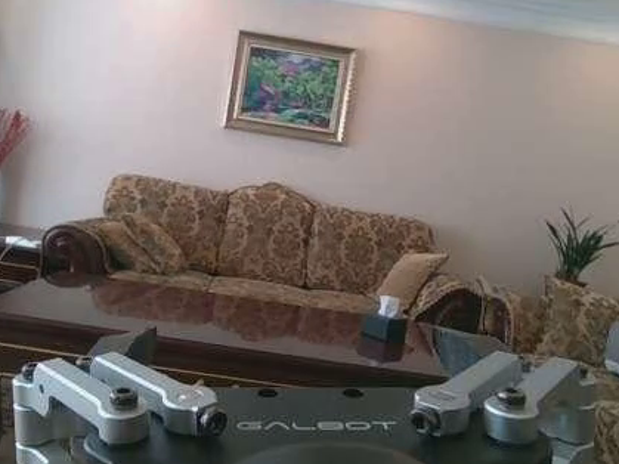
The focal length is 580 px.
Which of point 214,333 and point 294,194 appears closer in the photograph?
point 214,333

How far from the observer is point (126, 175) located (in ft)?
11.657

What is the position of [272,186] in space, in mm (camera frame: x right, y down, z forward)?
(-241, -292, 3730)

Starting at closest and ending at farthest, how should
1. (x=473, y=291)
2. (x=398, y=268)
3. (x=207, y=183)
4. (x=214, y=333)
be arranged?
1. (x=214, y=333)
2. (x=473, y=291)
3. (x=398, y=268)
4. (x=207, y=183)

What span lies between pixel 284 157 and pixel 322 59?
2.298 ft

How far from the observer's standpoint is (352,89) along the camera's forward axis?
12.687 ft

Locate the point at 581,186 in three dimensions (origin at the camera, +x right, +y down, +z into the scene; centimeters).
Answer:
(184.3, -31.1, 404.9)

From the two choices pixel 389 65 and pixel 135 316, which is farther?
pixel 389 65

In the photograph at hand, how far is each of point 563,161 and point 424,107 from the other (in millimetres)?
1021

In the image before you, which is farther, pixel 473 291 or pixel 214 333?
pixel 473 291

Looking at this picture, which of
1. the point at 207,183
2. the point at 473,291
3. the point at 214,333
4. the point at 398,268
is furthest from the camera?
the point at 207,183

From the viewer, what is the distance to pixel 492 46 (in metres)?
3.933

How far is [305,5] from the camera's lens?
3809 millimetres

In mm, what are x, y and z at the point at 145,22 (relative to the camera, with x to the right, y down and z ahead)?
(-1090, -1394, 3726)

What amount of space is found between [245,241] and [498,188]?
5.773 feet

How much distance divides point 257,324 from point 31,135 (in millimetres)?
2498

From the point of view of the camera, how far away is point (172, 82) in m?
3.769

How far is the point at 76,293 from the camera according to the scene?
6.998 ft

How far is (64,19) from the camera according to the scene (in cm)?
367.6

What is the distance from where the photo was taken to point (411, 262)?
3.379m

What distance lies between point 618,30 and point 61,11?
376.1 centimetres

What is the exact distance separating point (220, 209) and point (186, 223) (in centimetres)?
23.1

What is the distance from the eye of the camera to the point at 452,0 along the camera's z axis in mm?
3890
